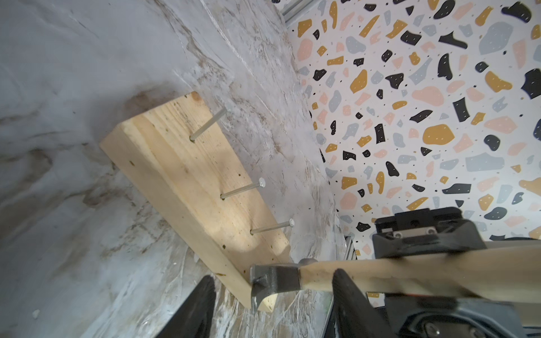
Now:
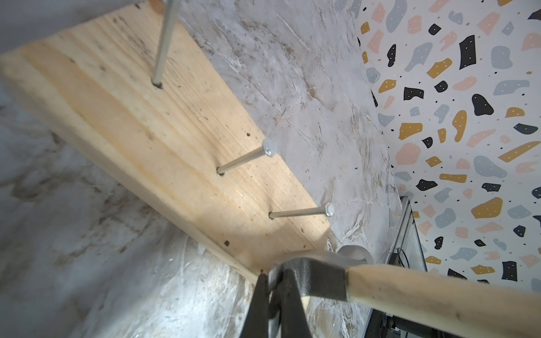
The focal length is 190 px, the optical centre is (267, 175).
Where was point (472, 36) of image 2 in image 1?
[381, 124]
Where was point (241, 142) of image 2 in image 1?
[235, 179]
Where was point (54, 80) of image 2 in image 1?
[145, 135]
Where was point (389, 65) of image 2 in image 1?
[332, 133]
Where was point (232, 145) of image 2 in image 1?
[230, 181]
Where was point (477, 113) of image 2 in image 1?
[390, 174]
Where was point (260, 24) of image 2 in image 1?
[244, 100]
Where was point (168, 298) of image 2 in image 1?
[170, 295]
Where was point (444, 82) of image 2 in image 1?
[367, 150]
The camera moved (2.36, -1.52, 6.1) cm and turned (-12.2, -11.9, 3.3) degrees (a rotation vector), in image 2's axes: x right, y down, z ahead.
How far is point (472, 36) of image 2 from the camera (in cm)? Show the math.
Same point in image 1: (381, 124)
Lens distortion: small, but non-square pixels can throw off triangulation
Estimated depth ≈ 38.0 cm
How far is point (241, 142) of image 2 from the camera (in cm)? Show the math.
Same point in image 1: (235, 179)
Lens distortion: small
With the camera's turn undone = (235, 179) rotated by (12.2, 11.9, -3.3) degrees = (274, 139)
Parallax in x = 274 − 241 = 33 px
Pixels from centre = 274 − 267 = 7 px
Depth = (focal length × move right − pixels from centre × move ahead) / parallax = (190 × 2.36 − 7 × 6.1) / 33 = (448.4 − 42.7) / 33 = 405.7 / 33 = 12.3 cm
